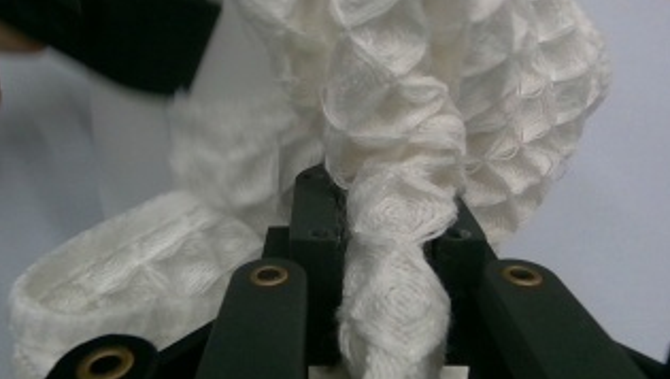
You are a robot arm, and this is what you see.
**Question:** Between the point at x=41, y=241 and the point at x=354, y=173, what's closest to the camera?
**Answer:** The point at x=354, y=173

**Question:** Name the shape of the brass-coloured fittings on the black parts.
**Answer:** round rings

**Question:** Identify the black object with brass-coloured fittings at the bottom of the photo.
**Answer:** a robot gripper

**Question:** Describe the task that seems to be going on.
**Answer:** A gripper is grasping and handling a piece of white textured fabric.

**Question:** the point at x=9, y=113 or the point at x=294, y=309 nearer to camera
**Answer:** The point at x=294, y=309

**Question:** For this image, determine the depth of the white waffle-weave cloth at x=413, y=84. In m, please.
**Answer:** About 0.084 metres

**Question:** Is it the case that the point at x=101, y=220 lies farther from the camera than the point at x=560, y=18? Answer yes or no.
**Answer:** Yes

